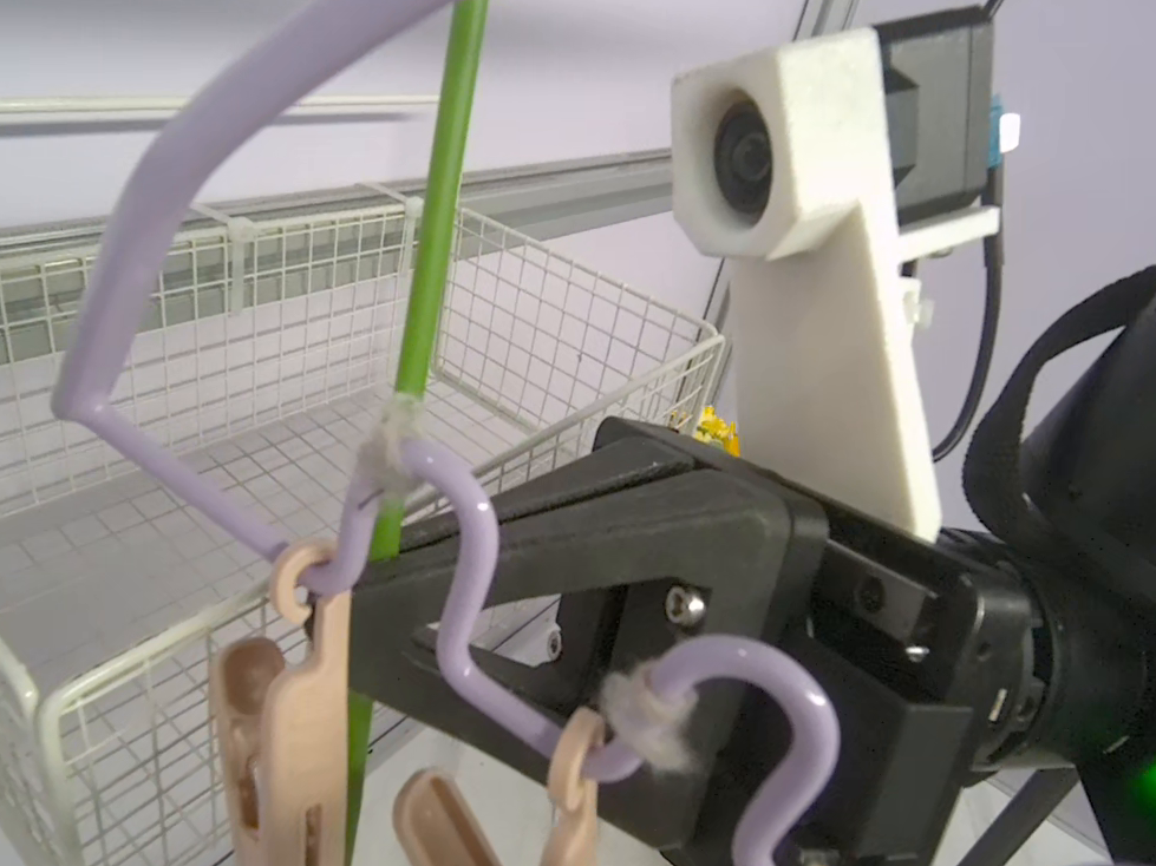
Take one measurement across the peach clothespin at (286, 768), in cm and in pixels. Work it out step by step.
True size ~ 1.7 cm
Edges: (222, 768), (346, 769)
Apparent size = sqrt((346 - 222)**2 + (769 - 768)**2) = 124 px
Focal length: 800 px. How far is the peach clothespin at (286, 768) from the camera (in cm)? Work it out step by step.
Distance = focal length * true size / apparent size = 800 * 1.7 / 124 = 11.0 cm
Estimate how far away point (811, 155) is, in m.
0.12
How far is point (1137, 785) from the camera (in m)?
0.19
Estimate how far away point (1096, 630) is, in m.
0.18
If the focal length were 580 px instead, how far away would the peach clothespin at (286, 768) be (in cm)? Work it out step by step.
Distance = focal length * true size / apparent size = 580 * 1.7 / 124 = 8.0 cm
